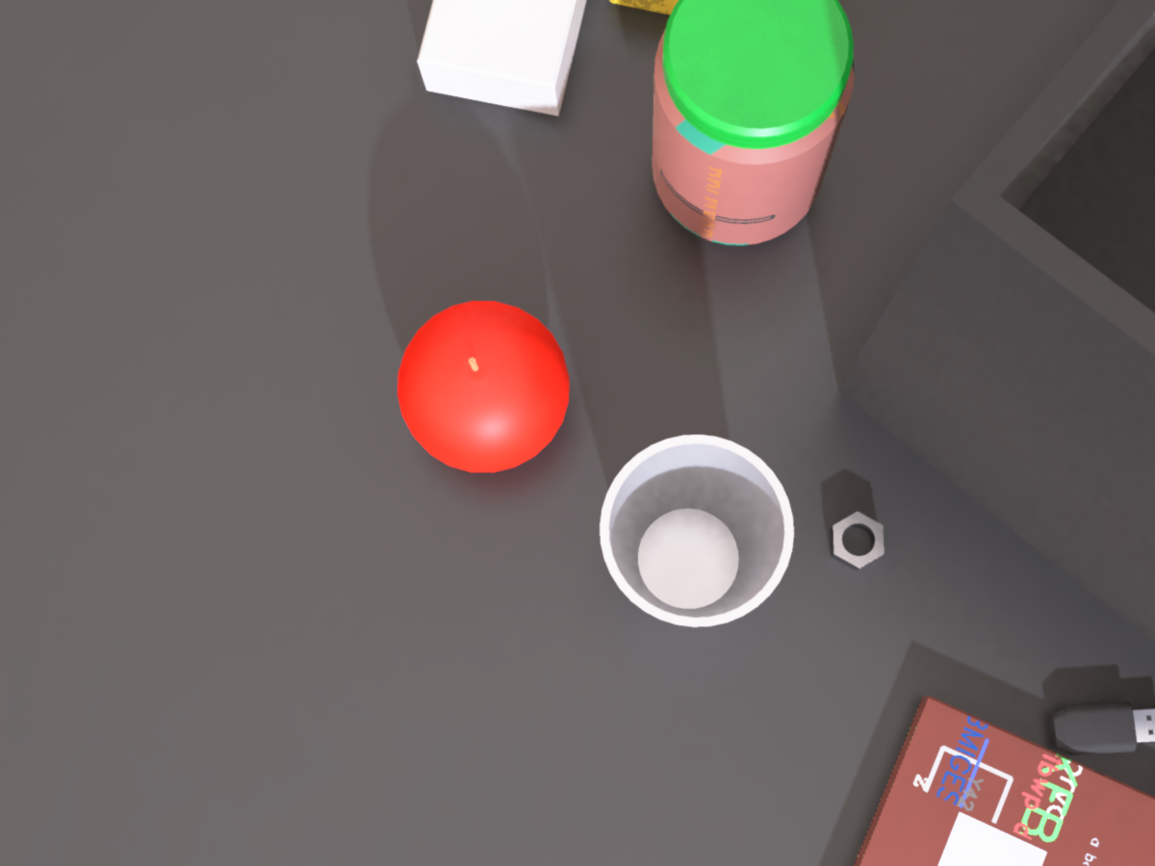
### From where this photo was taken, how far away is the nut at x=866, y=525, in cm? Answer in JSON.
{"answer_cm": 57.7}

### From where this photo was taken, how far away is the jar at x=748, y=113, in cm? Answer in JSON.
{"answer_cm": 50.2}

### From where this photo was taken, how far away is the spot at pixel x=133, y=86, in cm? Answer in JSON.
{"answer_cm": 63.7}

